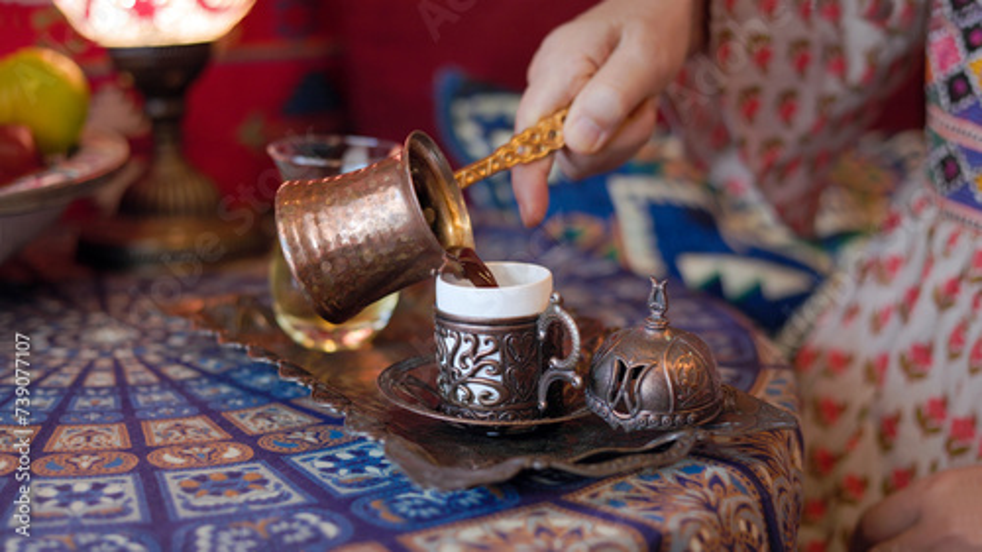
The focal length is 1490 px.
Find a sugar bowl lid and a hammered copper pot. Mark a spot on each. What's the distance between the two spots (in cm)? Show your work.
Sugar bowl lid: pixel (654, 376), depth ≈ 71.0 cm
Hammered copper pot: pixel (372, 228), depth ≈ 76.6 cm
Offset across the image ≈ 15.6 cm
Depth offset = 76.6 - 71.0 = 5.6 cm
Straight-line distance = √(offset across the image² + depth offset²) = √(15.6² + 5.6²) = 16.6 cm
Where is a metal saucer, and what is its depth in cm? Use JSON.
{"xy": [427, 399], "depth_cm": 76.7}
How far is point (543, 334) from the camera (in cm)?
73.2
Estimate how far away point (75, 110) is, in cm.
106.2
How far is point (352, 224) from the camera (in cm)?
77.1
